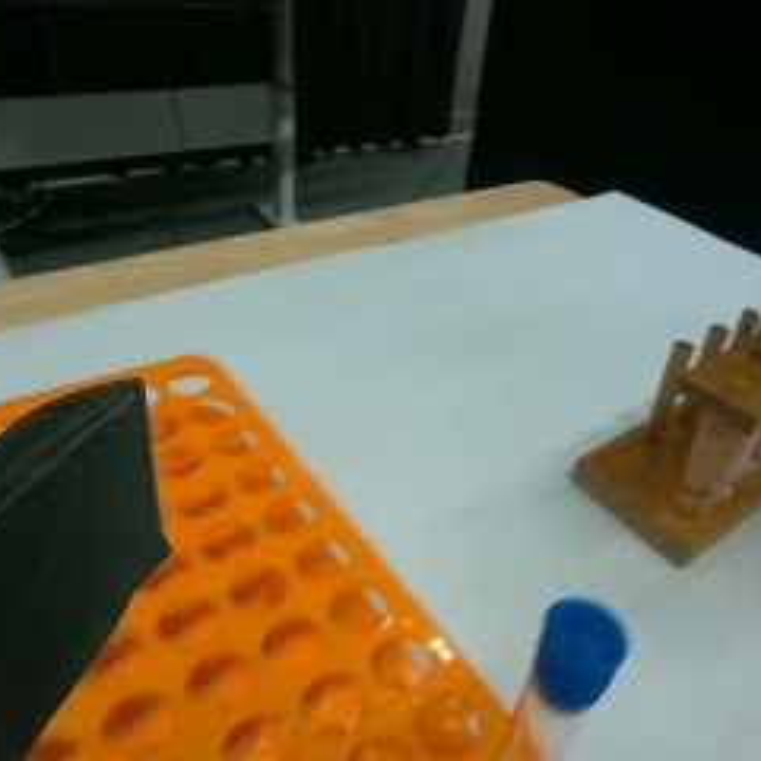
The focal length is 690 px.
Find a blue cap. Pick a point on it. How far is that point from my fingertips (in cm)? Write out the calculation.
Where the fingertips would meet: at (483, 427), depth ≈ 11.4 cm
Blue cap: at (585, 645), depth ≈ 12.9 cm
Forward = object depth - fingertip depth = 12.9 - 11.4 = 1.5 cm
Right of the fingertips ≈ 2.0 cm
Down from the fingertips ≈ 4.2 cm
Total distance = √(forward² + right² + down²) = √(1.5² + 2.0² + 4.2²) = 4.9 cm
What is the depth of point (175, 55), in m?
1.940
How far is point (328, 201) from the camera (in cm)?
218.8
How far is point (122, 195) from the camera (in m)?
2.034
